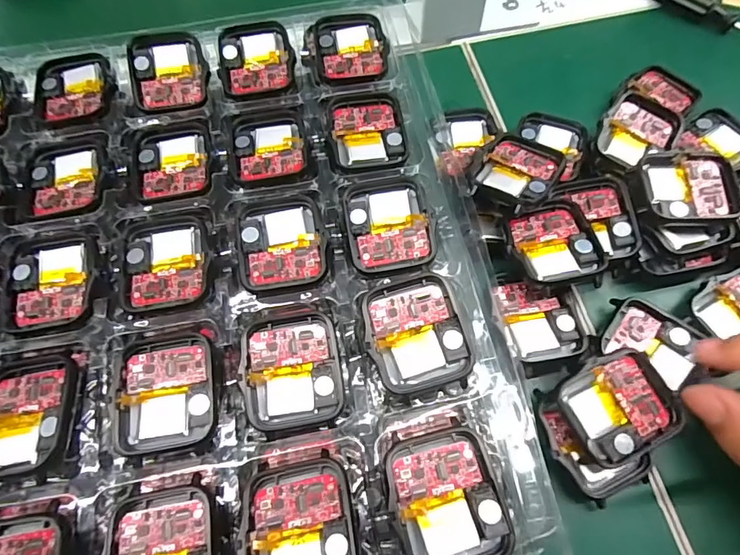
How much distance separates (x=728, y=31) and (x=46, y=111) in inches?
15.75

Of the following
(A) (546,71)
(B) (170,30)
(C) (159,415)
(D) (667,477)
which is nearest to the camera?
(C) (159,415)

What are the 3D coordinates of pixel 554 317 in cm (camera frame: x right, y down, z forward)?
(8.1, 1.8, 19.9)

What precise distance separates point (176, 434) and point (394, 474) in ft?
0.27

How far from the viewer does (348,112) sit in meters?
0.22

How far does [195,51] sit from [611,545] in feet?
0.99

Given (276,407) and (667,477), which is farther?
(667,477)

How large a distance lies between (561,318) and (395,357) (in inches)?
3.10

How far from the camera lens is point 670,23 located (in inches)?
11.50

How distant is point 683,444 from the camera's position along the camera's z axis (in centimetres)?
20.2

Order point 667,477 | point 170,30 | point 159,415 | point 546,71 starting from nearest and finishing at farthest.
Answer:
1. point 159,415
2. point 667,477
3. point 170,30
4. point 546,71

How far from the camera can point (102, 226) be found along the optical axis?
200mm

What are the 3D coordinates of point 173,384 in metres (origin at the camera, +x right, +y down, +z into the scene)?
(-0.076, 0.041, 0.173)

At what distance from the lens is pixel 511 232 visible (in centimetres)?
20.7

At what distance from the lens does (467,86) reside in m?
0.28

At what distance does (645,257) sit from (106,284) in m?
0.24

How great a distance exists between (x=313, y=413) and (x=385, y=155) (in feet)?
0.41

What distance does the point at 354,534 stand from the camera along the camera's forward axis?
0.479ft

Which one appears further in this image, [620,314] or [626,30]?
[626,30]

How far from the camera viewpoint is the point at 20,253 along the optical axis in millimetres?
195

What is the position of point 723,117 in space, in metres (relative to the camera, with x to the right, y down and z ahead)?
(0.194, -0.088, 0.247)

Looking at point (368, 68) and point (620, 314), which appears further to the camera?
point (368, 68)

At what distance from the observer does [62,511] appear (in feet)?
0.51
